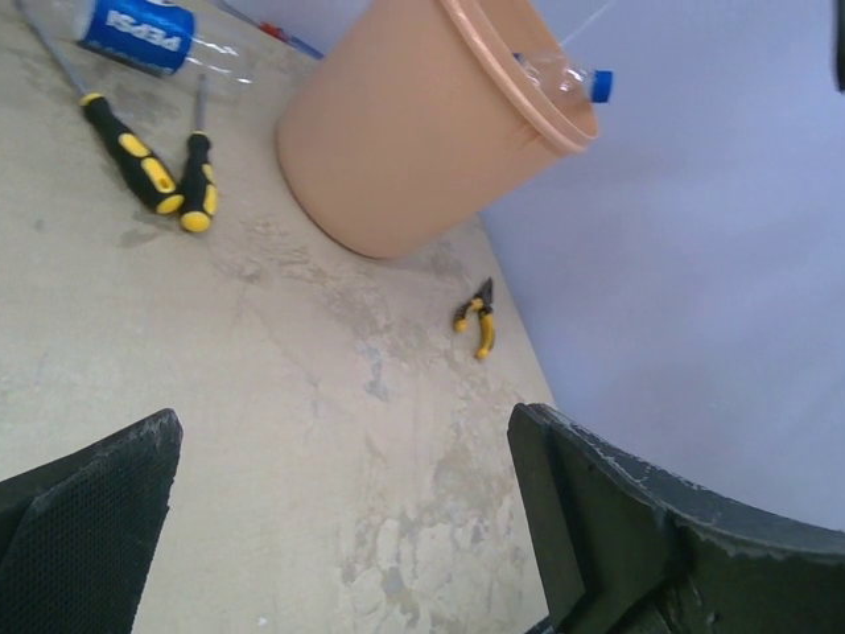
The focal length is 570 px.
1. Within the frame, could more equal-width items be lined up side by side to the left of the bottle @ column 160, row 38 than to its right?
no
2. If this photo were flipped vertically, which side would the bottle @ column 160, row 38 be on, left or right?
left
